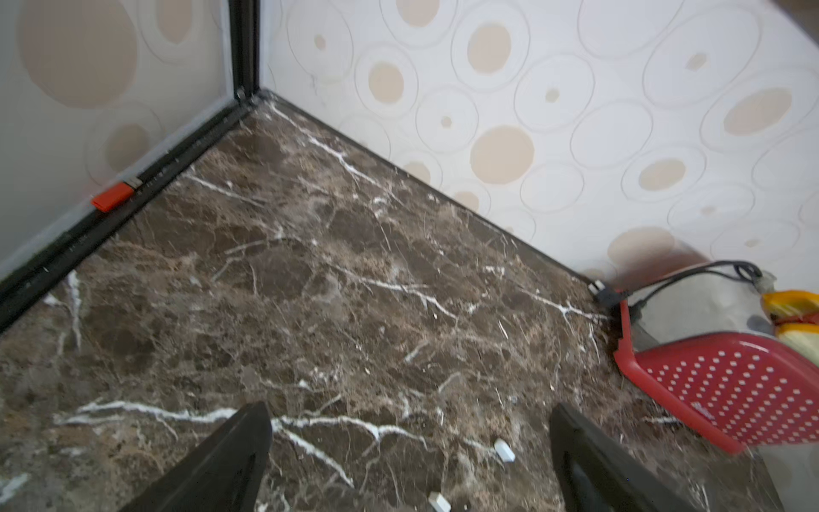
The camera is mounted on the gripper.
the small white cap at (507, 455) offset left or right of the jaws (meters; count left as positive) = -0.12
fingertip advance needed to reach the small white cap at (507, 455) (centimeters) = 14
